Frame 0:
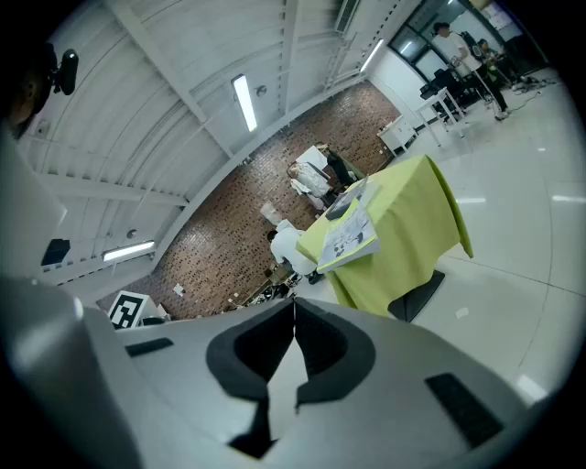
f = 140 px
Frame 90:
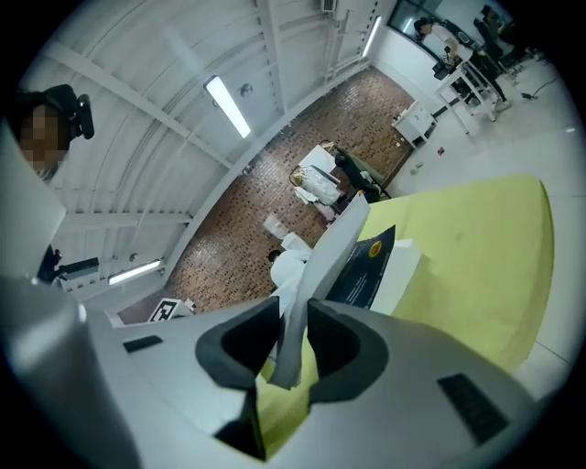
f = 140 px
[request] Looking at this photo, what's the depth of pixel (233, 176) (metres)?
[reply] 2.71
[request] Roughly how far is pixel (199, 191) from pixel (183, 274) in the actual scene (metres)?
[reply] 2.20
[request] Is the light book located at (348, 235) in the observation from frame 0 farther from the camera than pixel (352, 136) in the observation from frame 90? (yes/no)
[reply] no
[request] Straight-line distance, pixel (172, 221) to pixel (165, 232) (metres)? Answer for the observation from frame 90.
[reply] 0.63
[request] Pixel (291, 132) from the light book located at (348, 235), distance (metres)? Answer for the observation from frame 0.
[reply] 3.56
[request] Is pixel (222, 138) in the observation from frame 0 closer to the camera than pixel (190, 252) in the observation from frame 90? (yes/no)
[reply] yes
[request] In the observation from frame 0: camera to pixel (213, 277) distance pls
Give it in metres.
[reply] 3.09
